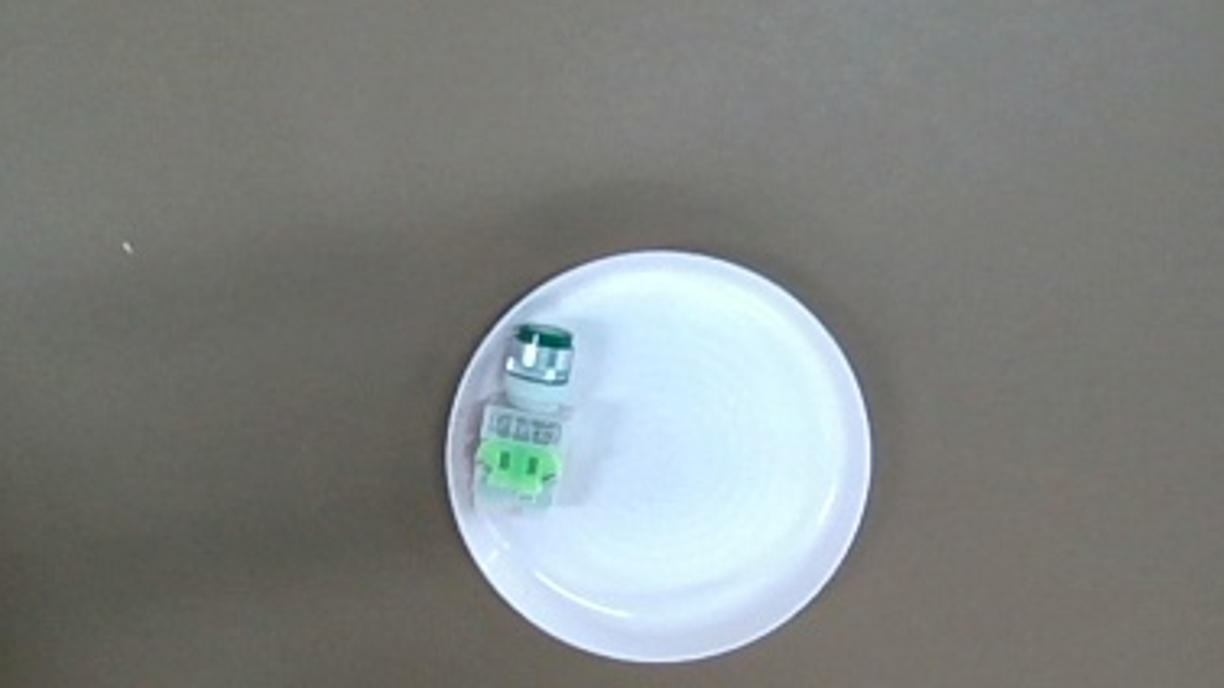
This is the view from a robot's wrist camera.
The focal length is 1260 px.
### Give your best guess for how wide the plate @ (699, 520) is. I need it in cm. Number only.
18.5

